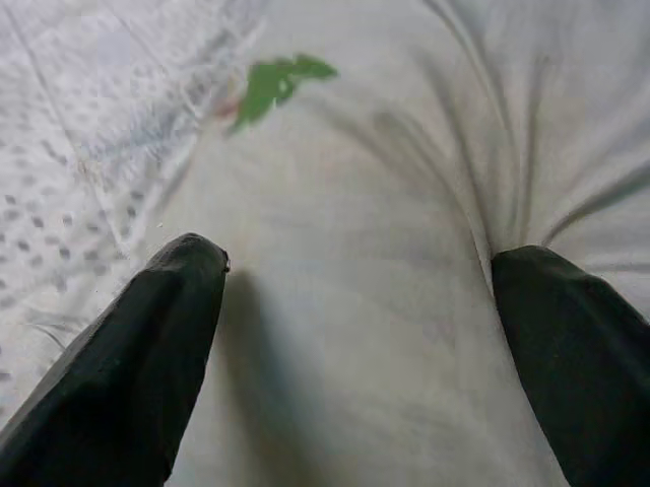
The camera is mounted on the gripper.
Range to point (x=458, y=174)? approximately 11.3 cm
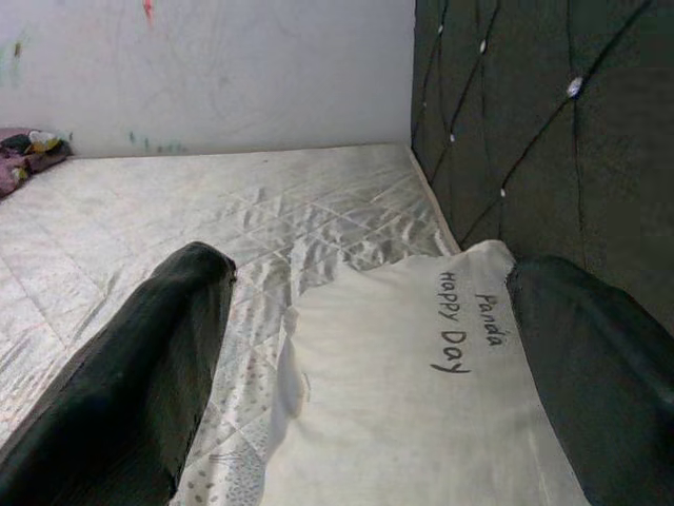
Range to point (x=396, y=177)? approximately 108.0 cm
